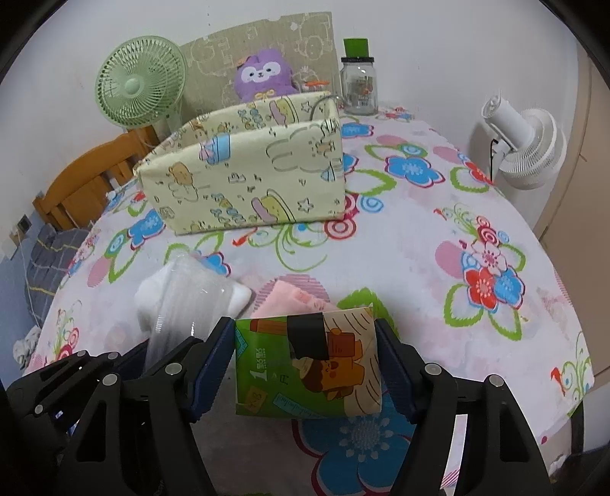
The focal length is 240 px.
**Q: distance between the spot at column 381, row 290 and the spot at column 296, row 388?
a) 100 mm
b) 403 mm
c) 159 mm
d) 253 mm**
a

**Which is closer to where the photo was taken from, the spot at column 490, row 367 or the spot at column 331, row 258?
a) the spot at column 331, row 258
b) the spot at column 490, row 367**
b

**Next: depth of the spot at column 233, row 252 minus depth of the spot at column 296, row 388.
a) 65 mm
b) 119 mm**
b

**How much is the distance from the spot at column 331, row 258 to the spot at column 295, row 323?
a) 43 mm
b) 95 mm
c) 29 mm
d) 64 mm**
b

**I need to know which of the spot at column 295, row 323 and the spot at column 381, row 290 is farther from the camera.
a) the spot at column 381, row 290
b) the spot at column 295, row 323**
a

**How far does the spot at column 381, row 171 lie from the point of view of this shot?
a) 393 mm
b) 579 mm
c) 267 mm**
c

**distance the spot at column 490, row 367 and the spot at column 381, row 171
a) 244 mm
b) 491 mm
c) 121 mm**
a

